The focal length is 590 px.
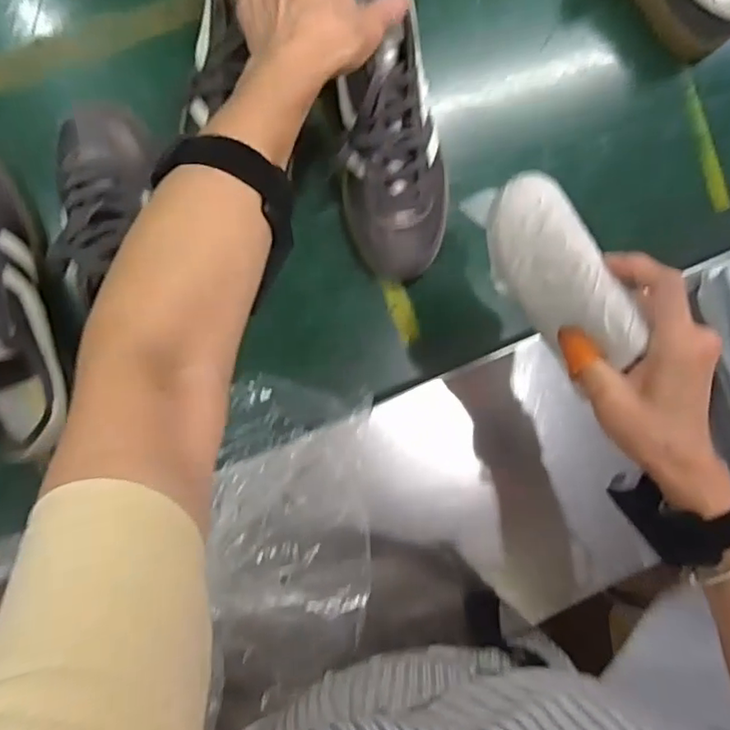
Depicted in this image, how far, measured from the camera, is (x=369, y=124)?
18.18 inches

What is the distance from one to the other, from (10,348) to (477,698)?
0.41 metres

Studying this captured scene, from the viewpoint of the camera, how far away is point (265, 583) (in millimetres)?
510

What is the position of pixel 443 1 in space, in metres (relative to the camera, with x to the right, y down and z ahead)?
(0.071, -0.330, 0.544)

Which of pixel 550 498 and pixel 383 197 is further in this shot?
pixel 550 498

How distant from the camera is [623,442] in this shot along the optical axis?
36.7 cm

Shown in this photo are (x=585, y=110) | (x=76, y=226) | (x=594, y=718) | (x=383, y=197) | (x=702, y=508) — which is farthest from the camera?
(x=585, y=110)

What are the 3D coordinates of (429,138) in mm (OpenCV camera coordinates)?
(54, -192, 508)

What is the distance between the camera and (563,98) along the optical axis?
554 millimetres

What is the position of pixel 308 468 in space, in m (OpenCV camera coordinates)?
(-0.049, 0.089, 0.506)

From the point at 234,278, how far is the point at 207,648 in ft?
0.56

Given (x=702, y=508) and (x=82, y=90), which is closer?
(x=702, y=508)

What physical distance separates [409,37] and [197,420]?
36.9 centimetres

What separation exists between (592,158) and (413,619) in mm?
475

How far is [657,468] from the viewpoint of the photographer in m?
0.36

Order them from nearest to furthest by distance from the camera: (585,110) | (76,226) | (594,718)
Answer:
(594,718) → (76,226) → (585,110)

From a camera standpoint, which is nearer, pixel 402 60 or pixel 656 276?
pixel 656 276

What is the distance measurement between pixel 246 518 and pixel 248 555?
0.105 ft

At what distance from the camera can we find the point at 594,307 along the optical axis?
369 mm

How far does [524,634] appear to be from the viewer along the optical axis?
23.01 inches

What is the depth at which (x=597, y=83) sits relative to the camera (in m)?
0.55

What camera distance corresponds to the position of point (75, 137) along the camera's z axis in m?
0.47

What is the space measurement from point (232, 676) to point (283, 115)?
0.44m
